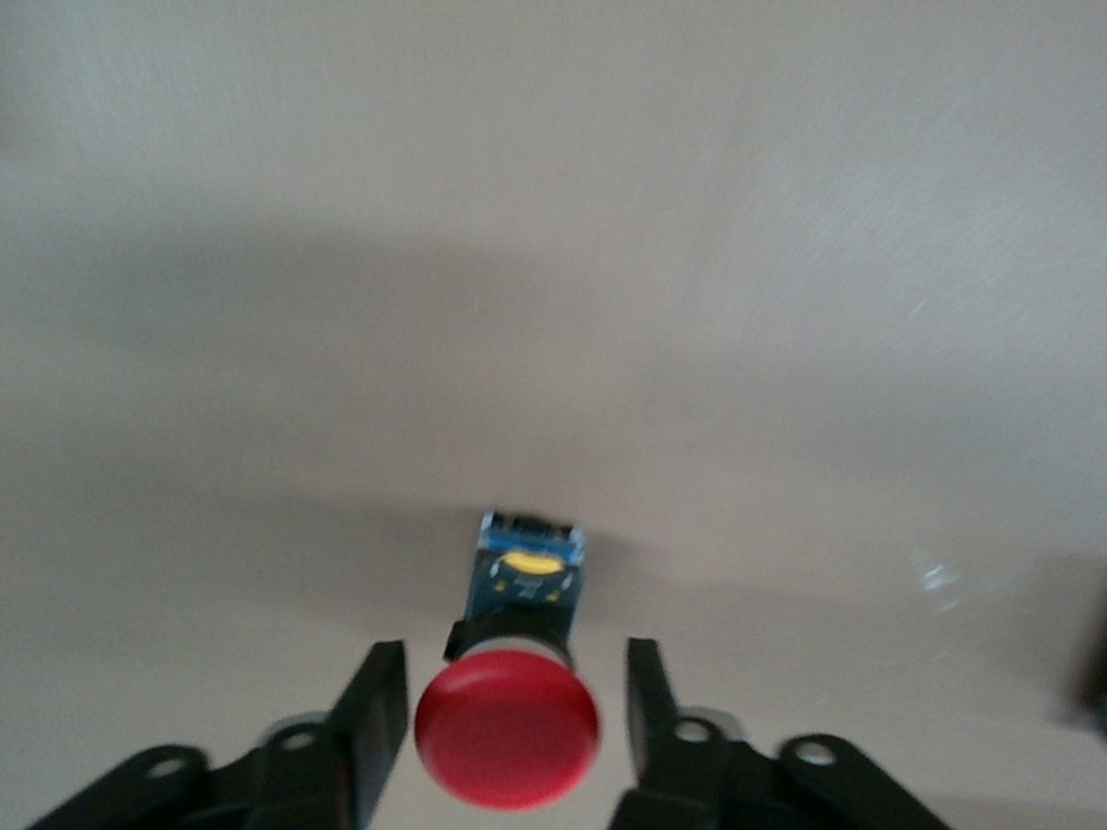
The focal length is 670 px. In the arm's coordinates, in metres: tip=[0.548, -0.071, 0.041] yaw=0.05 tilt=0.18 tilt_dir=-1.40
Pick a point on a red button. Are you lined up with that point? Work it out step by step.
Red button: at (505, 730)
Going straight down, the gripper lands at: (516, 675)
Offset right in the image ≈ -0.001 m
Offset up in the image ≈ 0.003 m
Image right, in the arm's axes = (cos(yaw), sin(yaw)) = (cos(0.05), sin(0.05)) = (0.999, 0.050)
Image up, in the arm's axes = (-sin(yaw), cos(yaw)) = (-0.050, 0.999)
Move = offset right × image right + offset up × image up = -0.001 × (0.999, 0.050) + 0.003 × (-0.050, 0.999) = (-0.001, 0.003) m
Goal = tip + move = (0.548, -0.071) + (-0.001, 0.003) = (0.547, -0.068) m
Length of the move = √((-0.001)² + 0.003²) = 0.003 m
Lined up (within 0.02 m)? 0.003 < 0.02, so yes
